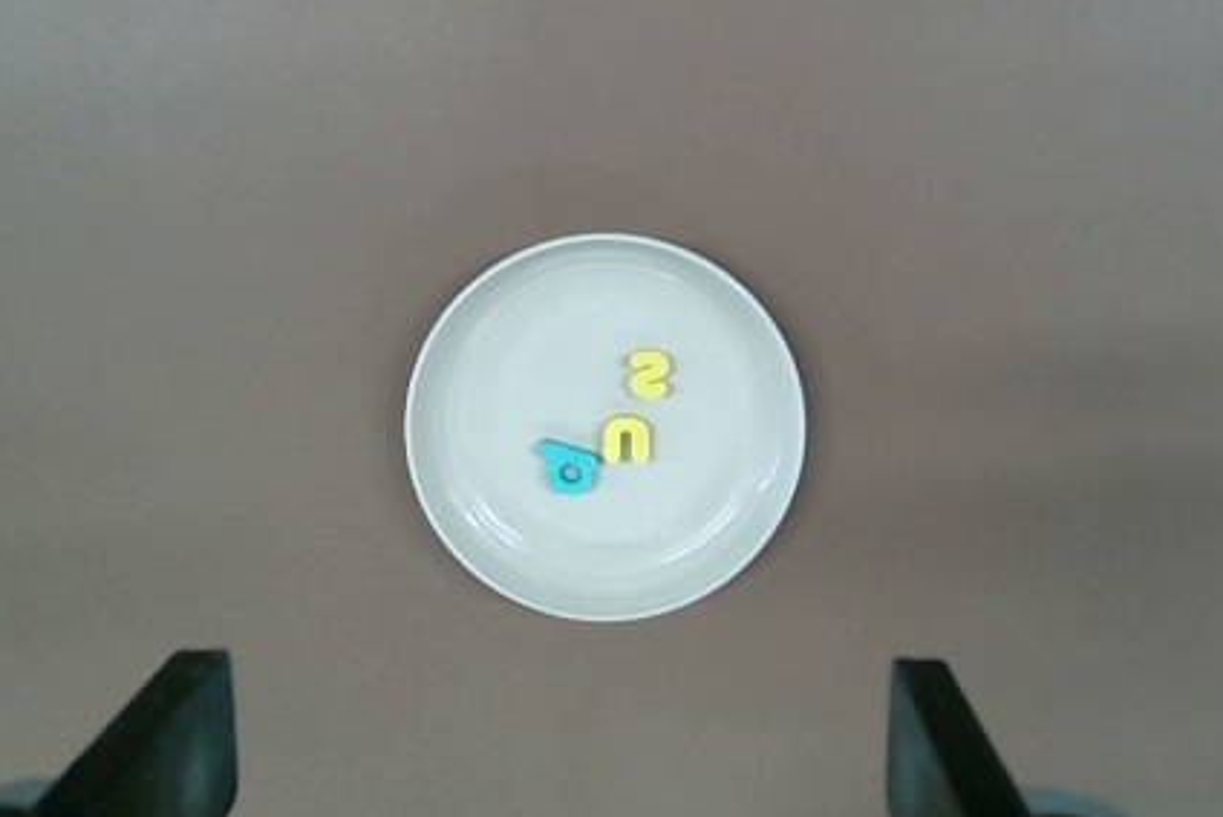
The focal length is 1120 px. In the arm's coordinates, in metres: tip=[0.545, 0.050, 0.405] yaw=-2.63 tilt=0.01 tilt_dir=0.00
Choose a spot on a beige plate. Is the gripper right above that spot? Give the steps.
Beige plate: at (728, 503)
Where the gripper would land: (621, 305)
Error right in the picture ~ 0.054 m
Error up in the picture ~ -0.104 m
Picture right, in the arm's axes = (cos(yaw), sin(yaw)) = (cos(-2.63), sin(-2.63)) = (-0.872, -0.490)
Picture up, in the arm's axes = (-sin(yaw), cos(yaw)) = (0.490, -0.872)
Move = error right * picture right + error up * picture up = 0.054 * (-0.872, -0.490) + (-0.104) * (0.490, -0.872) = (-0.098, 0.064) m
New position = tip + move = (0.545, 0.050) + (-0.098, 0.064) = (0.447, 0.114) m
Distance to move = sqrt((-0.098)**2 + 0.064**2) = 0.117 m
Lined up (within 0.02 m)? 0.117 >= 0.02, so no
